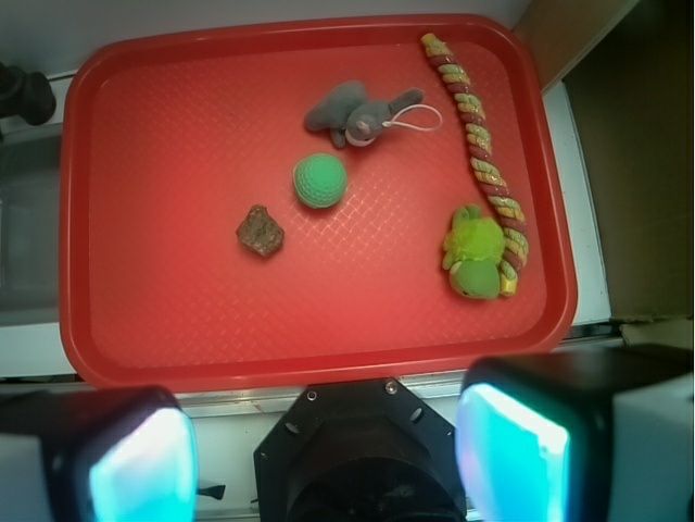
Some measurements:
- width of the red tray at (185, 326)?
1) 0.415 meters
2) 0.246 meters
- 1
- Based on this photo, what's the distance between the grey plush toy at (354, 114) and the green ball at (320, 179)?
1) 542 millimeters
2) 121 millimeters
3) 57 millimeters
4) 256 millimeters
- 3
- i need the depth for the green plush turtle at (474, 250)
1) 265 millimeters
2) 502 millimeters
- 1
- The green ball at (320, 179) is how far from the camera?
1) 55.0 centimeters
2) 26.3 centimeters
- 2
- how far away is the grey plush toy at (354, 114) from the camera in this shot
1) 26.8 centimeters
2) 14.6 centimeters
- 1
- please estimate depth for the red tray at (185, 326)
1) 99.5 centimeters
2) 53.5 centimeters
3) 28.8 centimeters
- 3
